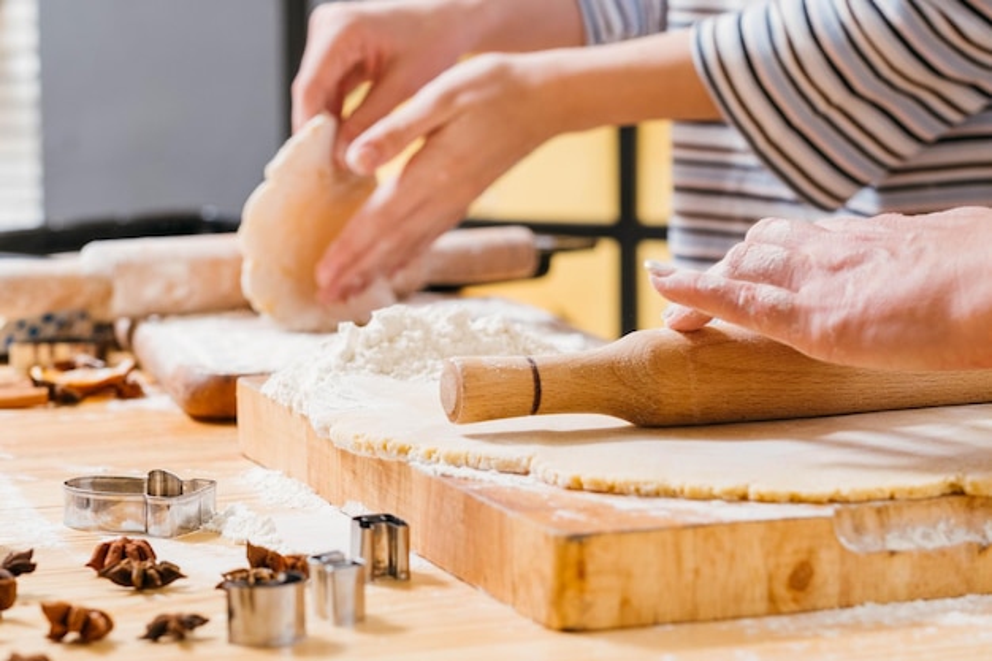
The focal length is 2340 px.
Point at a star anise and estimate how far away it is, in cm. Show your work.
Pixel: (141, 574)
Endpoints: (100, 573), (184, 574)
Apparent span = √((184 − 100)² + (574 − 573)²) = 84 px
Real span ≈ 3.5 cm
Depth = focal length × real span / apparent span = 2340 × 3.5 / 84 = 97.5 cm
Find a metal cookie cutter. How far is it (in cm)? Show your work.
Pixel: (140, 503)
Endpoints: (65, 503), (214, 504)
Apparent span = √((214 − 65)² + (504 − 503)²) = 149 px
Real span ≈ 6.6 cm
Depth = focal length × real span / apparent span = 2340 × 6.6 / 149 = 103.7 cm
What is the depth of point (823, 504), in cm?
94.8
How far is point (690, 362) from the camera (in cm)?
104.9
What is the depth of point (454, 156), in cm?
143.5
